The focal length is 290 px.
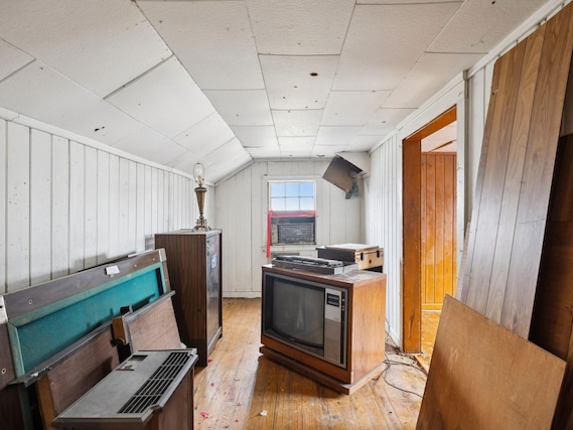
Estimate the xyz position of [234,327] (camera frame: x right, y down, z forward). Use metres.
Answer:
(-0.63, 1.37, 3.58)

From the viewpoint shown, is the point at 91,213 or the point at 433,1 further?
the point at 91,213

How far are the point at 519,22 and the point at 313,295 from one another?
2.11m

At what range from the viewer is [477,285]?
1.42m

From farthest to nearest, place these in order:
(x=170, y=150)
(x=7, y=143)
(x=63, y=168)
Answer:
(x=170, y=150) > (x=63, y=168) > (x=7, y=143)

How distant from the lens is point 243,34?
1.40 metres

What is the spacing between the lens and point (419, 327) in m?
2.78

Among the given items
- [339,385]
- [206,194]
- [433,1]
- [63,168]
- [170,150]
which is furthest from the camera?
[206,194]

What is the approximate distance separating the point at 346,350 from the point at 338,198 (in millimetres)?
2813

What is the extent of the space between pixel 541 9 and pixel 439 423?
6.40ft

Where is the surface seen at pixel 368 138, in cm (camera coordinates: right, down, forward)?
(96, -90, 342)

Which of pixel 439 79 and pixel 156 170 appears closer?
pixel 439 79

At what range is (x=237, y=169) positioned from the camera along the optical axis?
15.3ft

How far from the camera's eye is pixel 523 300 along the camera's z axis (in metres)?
1.11

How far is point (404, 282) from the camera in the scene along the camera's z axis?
2.82 m

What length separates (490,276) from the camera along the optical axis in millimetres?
1335

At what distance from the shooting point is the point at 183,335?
8.81 feet

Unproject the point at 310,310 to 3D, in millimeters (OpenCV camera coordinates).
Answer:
(209, 815, 2497)

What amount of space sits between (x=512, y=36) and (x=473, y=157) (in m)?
0.63

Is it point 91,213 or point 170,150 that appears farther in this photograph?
point 170,150

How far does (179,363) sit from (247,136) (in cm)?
244

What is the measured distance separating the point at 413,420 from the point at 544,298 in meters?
1.33

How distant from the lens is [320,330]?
242 centimetres
